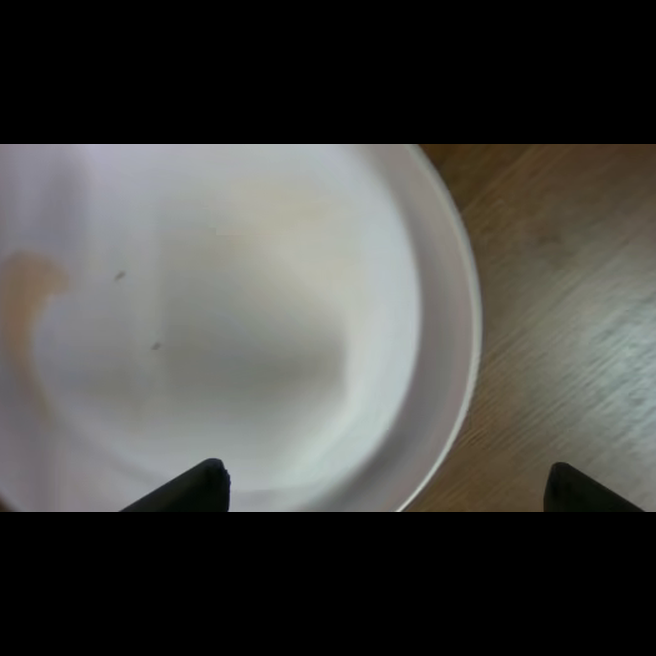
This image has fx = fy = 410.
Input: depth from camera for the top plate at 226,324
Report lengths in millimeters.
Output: about 167 mm
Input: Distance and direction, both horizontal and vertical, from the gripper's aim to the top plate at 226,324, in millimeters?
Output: 66 mm left; 5 mm up
